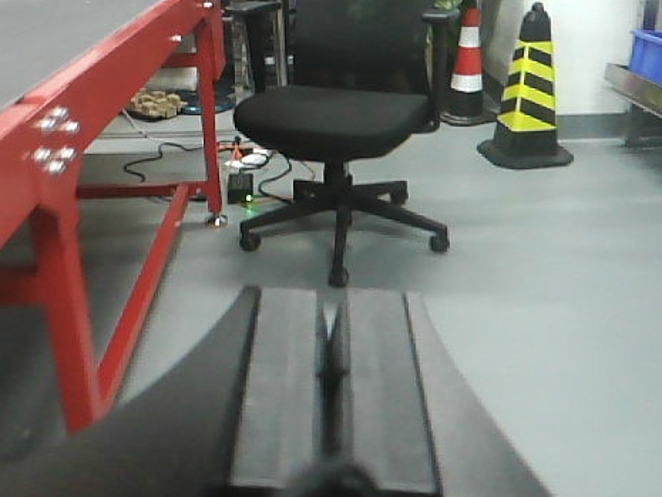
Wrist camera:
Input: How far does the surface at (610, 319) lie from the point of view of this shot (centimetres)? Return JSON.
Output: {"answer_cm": 177.5}
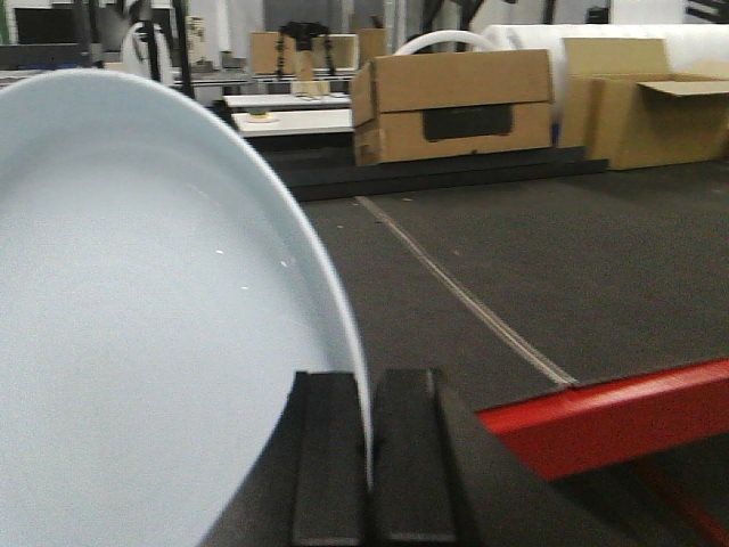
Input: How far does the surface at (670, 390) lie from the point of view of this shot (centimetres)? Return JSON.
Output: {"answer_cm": 64.6}
